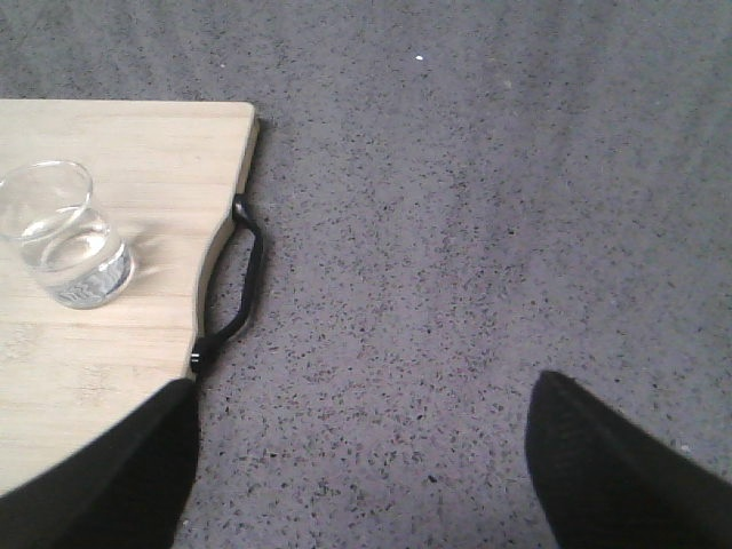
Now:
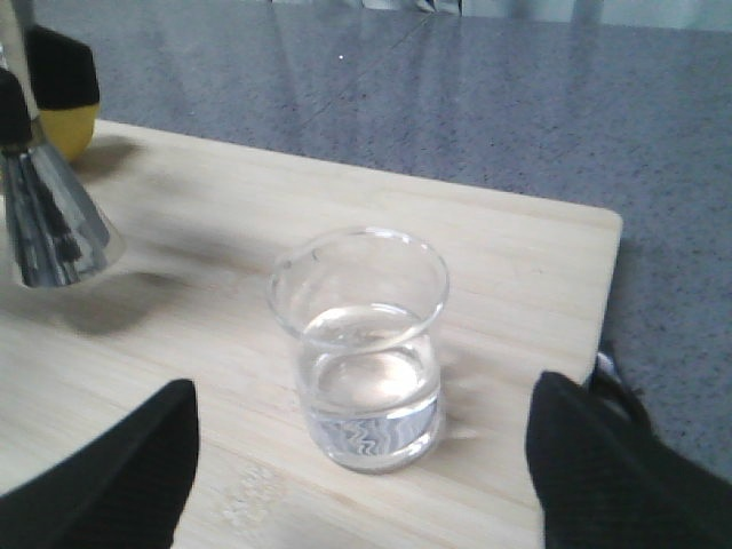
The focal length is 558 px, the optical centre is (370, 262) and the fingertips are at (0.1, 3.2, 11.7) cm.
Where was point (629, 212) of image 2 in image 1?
[271, 98]
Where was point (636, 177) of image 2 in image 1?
[278, 69]
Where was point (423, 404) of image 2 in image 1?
[115, 258]
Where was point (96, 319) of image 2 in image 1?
out of view
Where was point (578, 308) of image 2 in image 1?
[221, 177]
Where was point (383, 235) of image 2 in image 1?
[44, 163]
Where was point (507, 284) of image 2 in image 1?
[176, 171]
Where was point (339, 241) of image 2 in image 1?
[21, 175]
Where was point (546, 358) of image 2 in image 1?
[201, 214]
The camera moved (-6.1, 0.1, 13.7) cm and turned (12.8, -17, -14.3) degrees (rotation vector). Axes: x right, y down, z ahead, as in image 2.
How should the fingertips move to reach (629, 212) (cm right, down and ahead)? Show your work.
In image 1: (271, 98)
Lens distortion: small
Corrected for the turn = (271, 98) rotated by (-12.8, 17, 14.3) degrees = (464, 229)
Shift in x = 464 - 629 = -165 px
Pixels from centre = 464 - 370 = 94 px
Depth = (focal length * move right - pixels from centre * move ahead) / shift = (558 * (-6.1) - 94 * 13.7) / (-165) = (-3403.8 - 1287.8) / (-165) = -4691.6 / (-165) = 28.4 cm
Right of the camera = (x - centre x) * depth / focal length = (629 - 370) * 28.4 / 558 = 13.2 cm
Down from the camera = (y - centre y) * depth / focal length = (212 - 262) * 28.4 / 558 = -2.5 cm
Offset = (right, down, depth) - fingertips = (13.2, -2.5, 28.4) - (0.1, 3.2, 11.7) = (13.1, -5.7, 16.7) cm
Is that point where the fingertips would close? no
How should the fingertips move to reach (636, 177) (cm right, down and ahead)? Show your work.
In image 1: (278, 69)
Lens distortion: small
Corrected for the turn = (278, 69) rotated by (-12.8, 17, 14.3) degrees = (478, 204)
Shift in x = 478 - 636 = -158 px
Pixels from centre = 478 - 370 = 108 px
Depth = (focal length * move right - pixels from centre * move ahead) / shift = (558 * (-6.1) - 108 * 13.7) / (-158) = (-3403.8 - 1479.6) / (-158) = -4883.4 / (-158) = 30.9 cm
Right of the camera ≈ 14.6 cm
Down from the camera ≈ -4.6 cm
Offset = (right, down, depth) - fingertips = (14.6, -4.6, 30.9) - (0.1, 3.2, 11.7) = (14.5, -7.8, 19.2) cm
Is that point where the fingertips would close? no
